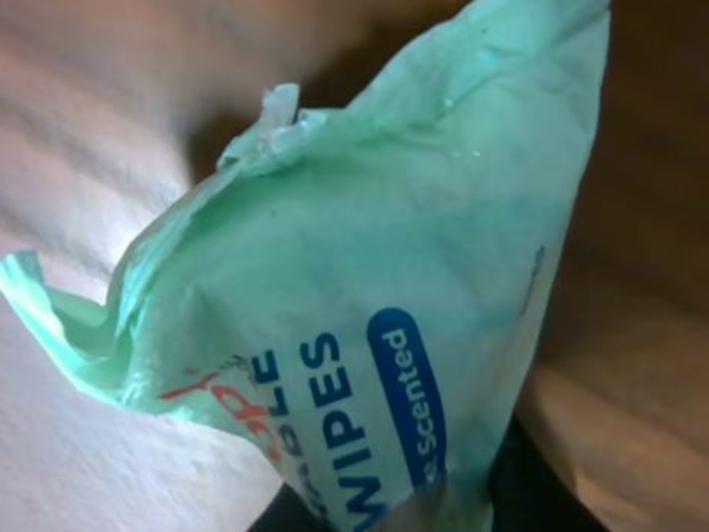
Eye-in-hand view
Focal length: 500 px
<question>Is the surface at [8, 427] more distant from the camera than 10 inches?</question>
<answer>no</answer>
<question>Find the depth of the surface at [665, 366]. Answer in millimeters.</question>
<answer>about 102 millimeters</answer>
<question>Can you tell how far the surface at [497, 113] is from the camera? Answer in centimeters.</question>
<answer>about 6.9 centimeters</answer>
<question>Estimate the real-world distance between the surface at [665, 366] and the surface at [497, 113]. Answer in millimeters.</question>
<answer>about 73 millimeters</answer>
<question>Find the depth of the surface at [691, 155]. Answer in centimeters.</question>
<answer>about 8.3 centimeters</answer>
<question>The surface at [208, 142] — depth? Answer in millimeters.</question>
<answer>about 85 millimeters</answer>
